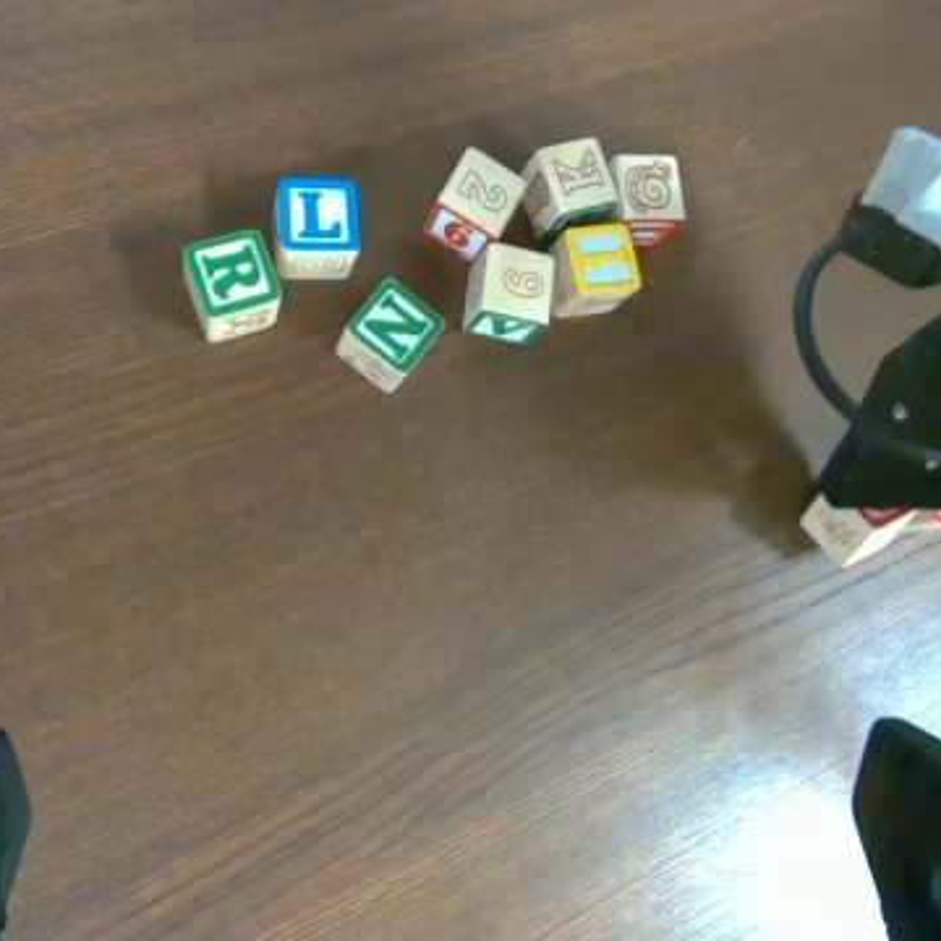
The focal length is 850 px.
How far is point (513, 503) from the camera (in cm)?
36.8
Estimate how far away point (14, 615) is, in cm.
31.1
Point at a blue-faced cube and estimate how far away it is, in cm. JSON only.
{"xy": [320, 213], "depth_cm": 33.3}
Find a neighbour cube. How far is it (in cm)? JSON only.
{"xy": [396, 328], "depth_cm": 33.3}
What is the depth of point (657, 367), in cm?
39.6
